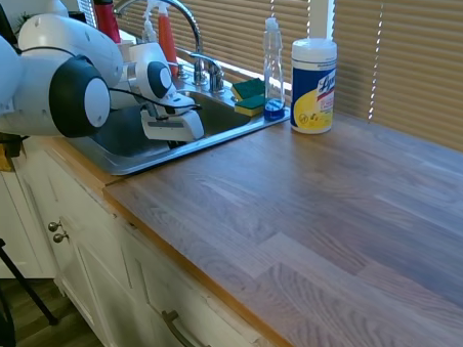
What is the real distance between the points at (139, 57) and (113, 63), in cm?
25.5
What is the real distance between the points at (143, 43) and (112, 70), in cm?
29.8
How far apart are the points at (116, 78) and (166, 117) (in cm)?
32.3
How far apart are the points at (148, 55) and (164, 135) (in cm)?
22.8
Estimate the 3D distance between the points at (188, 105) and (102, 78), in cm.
33.5
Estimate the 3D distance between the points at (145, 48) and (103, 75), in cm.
29.5
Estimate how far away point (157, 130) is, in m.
1.099
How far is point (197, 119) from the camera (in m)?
1.028
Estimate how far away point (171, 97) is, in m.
1.018
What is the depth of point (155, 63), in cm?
91.3
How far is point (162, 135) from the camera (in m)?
1.097
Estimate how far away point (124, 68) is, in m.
0.906
